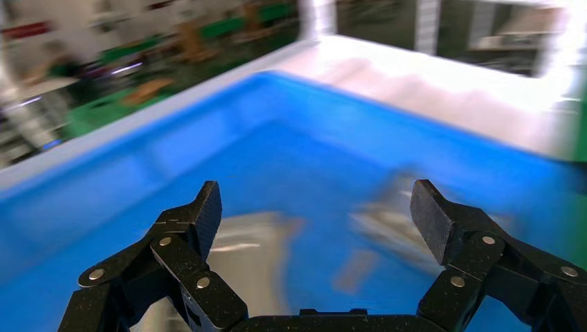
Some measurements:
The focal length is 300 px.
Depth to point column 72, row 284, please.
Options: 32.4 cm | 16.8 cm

32.4 cm

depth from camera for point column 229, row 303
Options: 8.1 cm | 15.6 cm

8.1 cm

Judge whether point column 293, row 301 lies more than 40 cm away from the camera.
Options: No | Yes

No

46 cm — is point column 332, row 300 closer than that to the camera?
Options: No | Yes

Yes

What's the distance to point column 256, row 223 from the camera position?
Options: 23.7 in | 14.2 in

14.2 in

